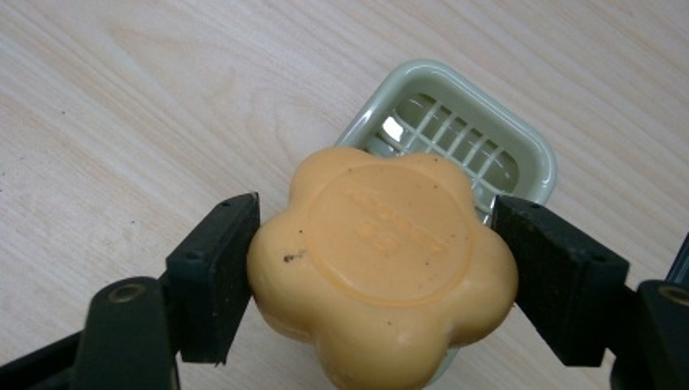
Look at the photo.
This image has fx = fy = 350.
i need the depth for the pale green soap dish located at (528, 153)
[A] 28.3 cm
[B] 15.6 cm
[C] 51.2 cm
B
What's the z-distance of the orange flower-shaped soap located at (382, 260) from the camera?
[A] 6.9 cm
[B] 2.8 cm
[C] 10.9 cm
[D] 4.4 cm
A
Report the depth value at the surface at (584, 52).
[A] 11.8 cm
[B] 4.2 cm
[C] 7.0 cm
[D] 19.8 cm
D
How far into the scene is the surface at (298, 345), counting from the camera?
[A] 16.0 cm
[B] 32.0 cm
A
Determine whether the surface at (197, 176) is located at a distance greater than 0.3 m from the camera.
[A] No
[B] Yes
A
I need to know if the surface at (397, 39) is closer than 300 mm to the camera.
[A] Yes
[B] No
A
